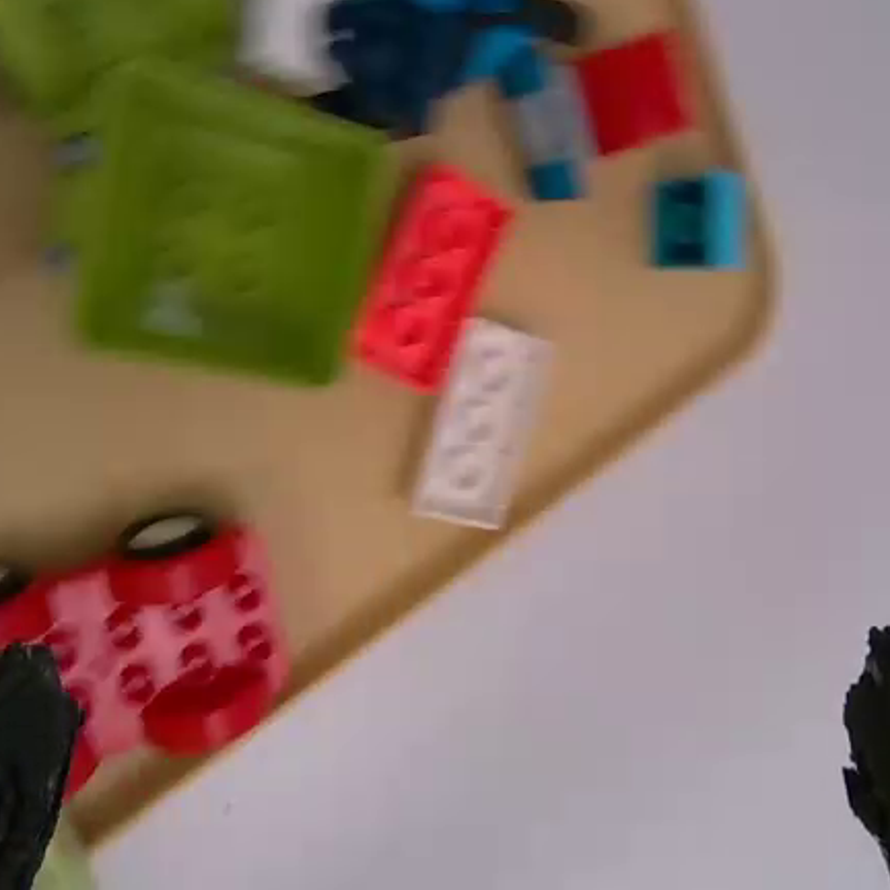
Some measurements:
If we cropped this photo down to only its right half, would the green hollow block at (229, 215) still be in it? -> no
If a tool must reach the white studded block at (499, 365) from the side not facing the green hollow block at (229, 215), is that right or left, from the camera's view? -> right
